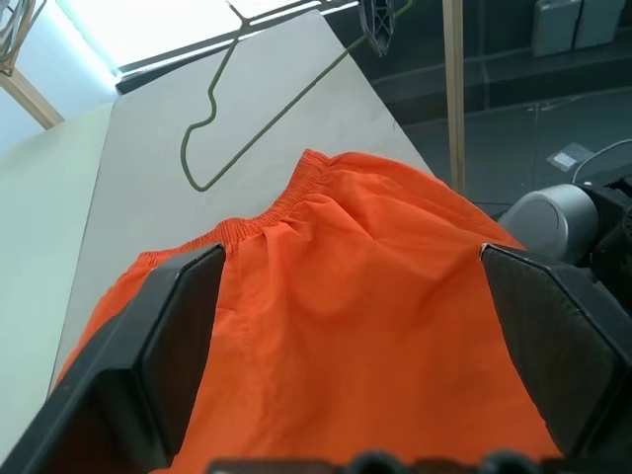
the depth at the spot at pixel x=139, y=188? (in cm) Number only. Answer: 49.1
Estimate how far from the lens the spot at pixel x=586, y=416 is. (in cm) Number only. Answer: 6.6
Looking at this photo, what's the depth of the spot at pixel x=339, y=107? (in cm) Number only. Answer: 43.6
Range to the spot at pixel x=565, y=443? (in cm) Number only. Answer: 7.1
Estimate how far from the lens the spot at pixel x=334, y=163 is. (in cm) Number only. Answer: 33.7
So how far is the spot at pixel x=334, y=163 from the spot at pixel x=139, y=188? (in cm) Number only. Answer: 28.2
